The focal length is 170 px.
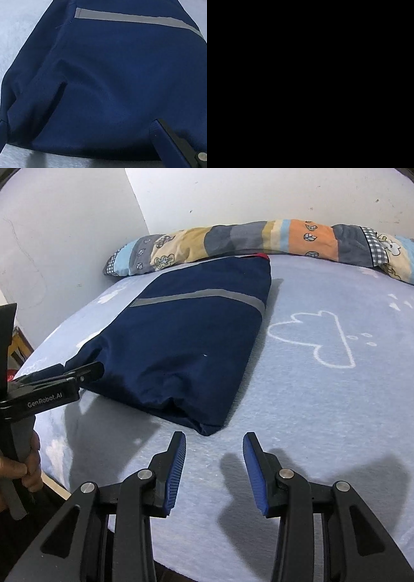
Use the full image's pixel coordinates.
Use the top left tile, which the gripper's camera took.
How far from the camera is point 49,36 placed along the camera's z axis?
0.645 ft

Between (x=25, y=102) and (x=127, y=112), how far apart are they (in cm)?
8.8

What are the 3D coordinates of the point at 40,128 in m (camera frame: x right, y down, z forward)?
(-0.053, 0.039, 0.136)

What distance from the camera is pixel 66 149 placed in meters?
0.14

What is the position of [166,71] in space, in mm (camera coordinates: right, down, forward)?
(68, -12, 174)

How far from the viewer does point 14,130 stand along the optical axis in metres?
0.12

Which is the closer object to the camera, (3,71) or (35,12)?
(3,71)

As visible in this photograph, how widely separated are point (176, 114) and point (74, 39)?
0.442 ft

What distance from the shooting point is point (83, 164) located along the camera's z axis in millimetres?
149

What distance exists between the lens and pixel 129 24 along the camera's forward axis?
213mm

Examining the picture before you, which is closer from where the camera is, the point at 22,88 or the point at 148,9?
the point at 22,88

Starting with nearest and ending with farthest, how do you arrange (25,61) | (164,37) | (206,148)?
1. (206,148)
2. (25,61)
3. (164,37)

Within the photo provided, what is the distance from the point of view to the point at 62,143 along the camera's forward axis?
0.13 metres

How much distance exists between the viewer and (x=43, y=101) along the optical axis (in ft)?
0.46

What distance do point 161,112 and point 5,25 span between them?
0.32 m

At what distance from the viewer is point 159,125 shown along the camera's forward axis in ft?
0.34

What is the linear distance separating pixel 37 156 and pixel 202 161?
14.1cm
